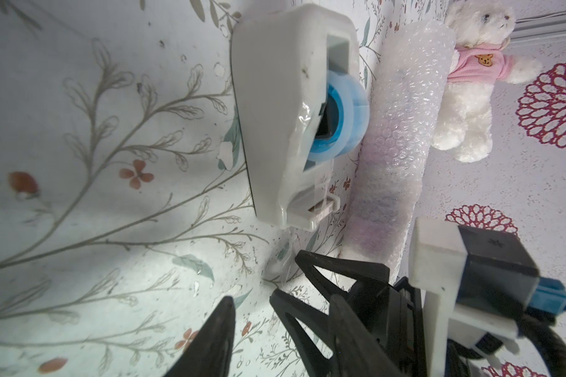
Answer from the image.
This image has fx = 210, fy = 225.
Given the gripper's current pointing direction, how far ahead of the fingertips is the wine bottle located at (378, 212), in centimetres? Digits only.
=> 14.1
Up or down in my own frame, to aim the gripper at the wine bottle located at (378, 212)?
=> down
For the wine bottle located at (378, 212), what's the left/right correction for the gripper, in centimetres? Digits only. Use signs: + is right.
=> 10.7
